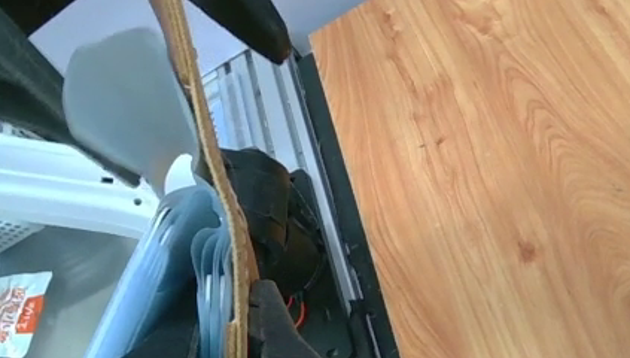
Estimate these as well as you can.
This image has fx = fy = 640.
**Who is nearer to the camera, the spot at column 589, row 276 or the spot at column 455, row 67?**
I'd say the spot at column 589, row 276.

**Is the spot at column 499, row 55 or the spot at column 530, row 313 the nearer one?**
The nearer one is the spot at column 530, row 313.

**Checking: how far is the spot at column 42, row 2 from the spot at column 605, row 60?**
The distance is about 459 mm.

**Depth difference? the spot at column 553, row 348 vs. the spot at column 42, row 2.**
I'd say 244 mm.

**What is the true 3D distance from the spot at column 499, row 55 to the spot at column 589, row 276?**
I get 219 mm.

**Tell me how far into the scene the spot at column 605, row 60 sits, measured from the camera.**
Approximately 529 mm.

